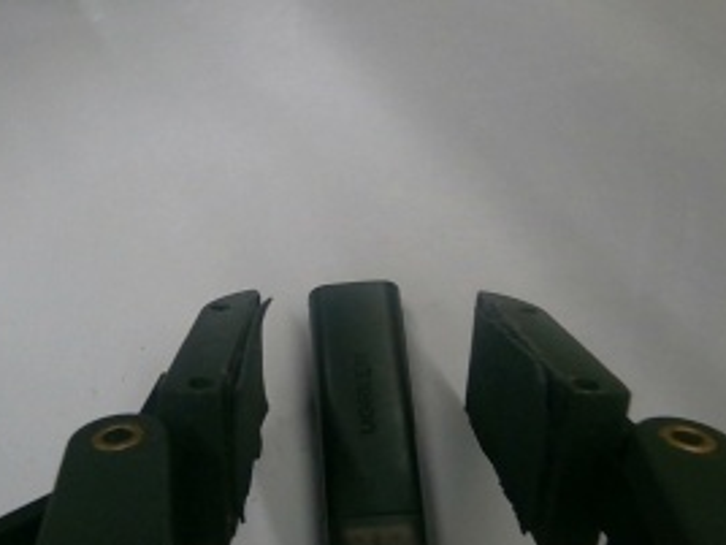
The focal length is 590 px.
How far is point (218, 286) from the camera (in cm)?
13.3
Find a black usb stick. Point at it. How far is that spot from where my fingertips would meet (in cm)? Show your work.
Where the fingertips would meet: pixel (368, 359), depth: about 11.2 cm
Black usb stick: pixel (369, 459), depth: about 10.1 cm
Ahead = object depth - fingertip depth = 10.1 - 11.2 = -1.1 cm
Right of the fingertips: about -0.1 cm
Down from the fingertips: about 1.7 cm
Straight-line distance = sqrt(ahead^2 + right^2 + down^2) = sqrt((-1.1)^2 + (-0.1)^2 + 1.7^2) = 2.0 cm
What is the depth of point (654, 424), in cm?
7.0
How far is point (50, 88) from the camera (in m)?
0.173
